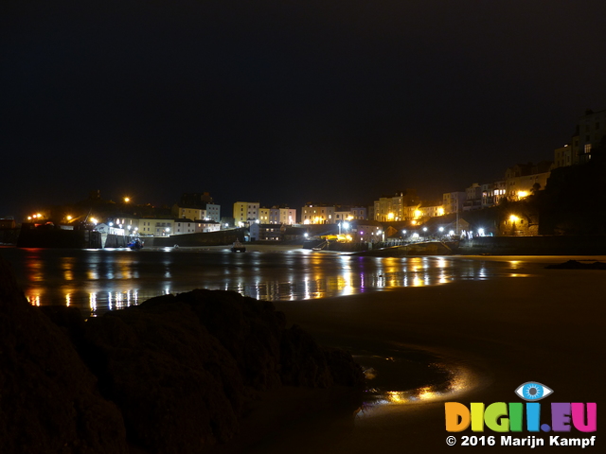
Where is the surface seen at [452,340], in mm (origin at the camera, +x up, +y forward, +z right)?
(-2091, 8883, 2756)

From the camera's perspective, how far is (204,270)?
32.0m

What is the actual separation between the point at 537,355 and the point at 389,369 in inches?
101

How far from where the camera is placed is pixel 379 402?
5484mm

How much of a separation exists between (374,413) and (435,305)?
8.63 m

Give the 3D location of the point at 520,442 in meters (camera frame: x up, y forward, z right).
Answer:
(-1.96, 4.38, 1.98)

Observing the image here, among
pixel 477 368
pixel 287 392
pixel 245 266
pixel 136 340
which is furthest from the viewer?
pixel 245 266

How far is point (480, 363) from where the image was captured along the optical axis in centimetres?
718

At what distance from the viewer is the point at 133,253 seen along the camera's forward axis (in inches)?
2584

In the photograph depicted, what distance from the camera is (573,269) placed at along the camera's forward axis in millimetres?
29688

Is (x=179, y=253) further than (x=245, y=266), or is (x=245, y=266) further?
(x=179, y=253)

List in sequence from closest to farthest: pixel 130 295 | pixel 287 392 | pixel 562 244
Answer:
pixel 287 392 < pixel 130 295 < pixel 562 244

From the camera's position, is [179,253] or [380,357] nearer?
[380,357]

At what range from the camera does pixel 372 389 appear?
598cm

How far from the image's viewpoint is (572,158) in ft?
251

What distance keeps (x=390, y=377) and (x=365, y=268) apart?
2723 cm

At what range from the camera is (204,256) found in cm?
5569

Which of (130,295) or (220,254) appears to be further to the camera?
(220,254)

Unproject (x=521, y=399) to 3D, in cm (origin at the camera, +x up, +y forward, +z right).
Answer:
(-199, 554, 251)

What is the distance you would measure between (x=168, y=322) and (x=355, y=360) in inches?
130

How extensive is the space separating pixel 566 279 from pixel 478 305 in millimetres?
11180

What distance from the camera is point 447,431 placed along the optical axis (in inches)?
183

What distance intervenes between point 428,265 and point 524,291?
2016cm
